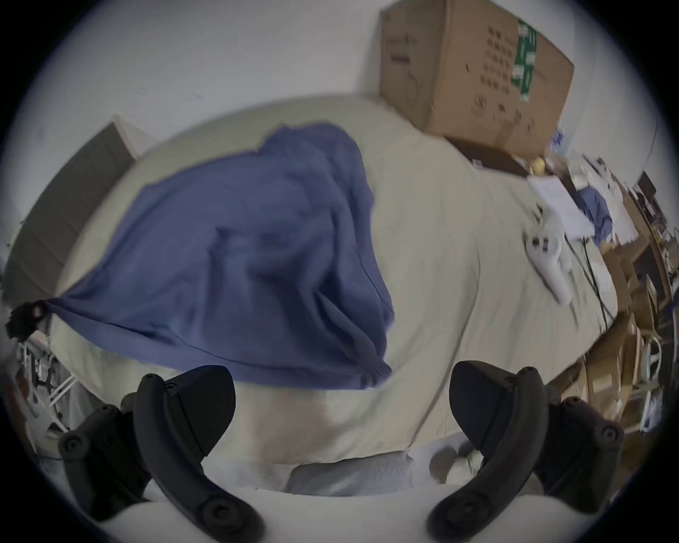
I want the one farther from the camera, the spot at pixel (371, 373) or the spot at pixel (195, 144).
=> The spot at pixel (195, 144)
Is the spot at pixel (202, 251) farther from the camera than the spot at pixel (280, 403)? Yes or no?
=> Yes
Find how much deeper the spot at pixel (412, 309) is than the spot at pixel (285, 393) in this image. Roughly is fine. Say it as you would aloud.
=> Four centimetres
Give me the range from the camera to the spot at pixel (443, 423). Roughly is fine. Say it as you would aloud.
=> Fifteen centimetres
